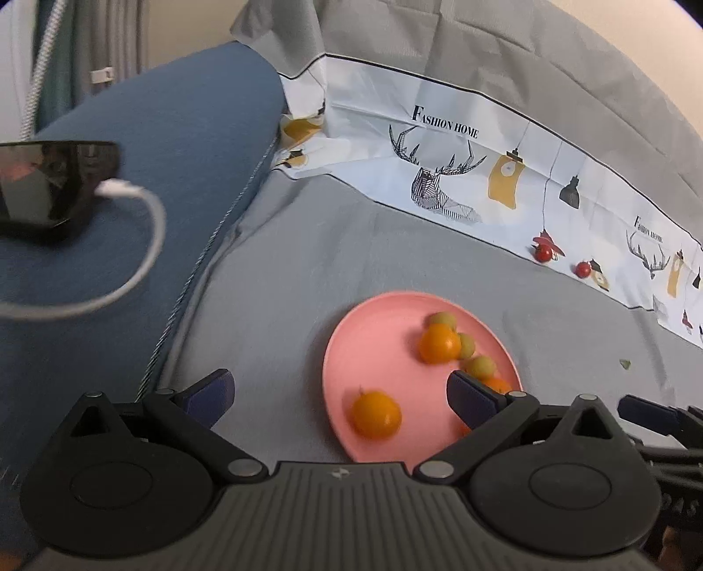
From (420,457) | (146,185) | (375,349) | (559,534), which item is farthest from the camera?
(375,349)

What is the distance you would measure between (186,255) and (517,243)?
1.578 feet

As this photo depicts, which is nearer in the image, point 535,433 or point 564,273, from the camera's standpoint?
point 535,433

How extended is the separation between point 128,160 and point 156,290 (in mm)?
93

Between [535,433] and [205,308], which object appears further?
[205,308]

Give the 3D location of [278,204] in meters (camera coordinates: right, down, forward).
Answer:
(-0.080, -0.112, 0.392)

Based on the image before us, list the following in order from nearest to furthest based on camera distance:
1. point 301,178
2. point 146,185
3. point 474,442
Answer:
point 474,442 < point 146,185 < point 301,178

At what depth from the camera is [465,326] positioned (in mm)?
324

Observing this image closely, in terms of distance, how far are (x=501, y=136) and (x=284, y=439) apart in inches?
22.96

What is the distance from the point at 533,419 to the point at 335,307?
250 mm

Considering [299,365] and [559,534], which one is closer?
[559,534]

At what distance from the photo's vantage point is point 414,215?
1.514 ft

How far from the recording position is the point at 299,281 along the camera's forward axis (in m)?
0.32

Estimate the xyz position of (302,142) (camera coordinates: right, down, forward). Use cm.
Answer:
(-6.7, -25.0, 49.9)

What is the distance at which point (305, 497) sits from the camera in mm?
52

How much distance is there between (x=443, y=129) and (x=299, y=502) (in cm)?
59.0

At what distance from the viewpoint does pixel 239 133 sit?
0.30 m

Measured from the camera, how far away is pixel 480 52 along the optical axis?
41.1 centimetres

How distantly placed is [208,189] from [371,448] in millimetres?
253

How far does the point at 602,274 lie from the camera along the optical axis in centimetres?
50.3

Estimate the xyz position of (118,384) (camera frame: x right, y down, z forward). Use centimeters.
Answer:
(-13.4, 5.4, 15.7)

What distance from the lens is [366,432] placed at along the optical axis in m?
0.23

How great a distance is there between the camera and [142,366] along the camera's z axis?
0.614 feet
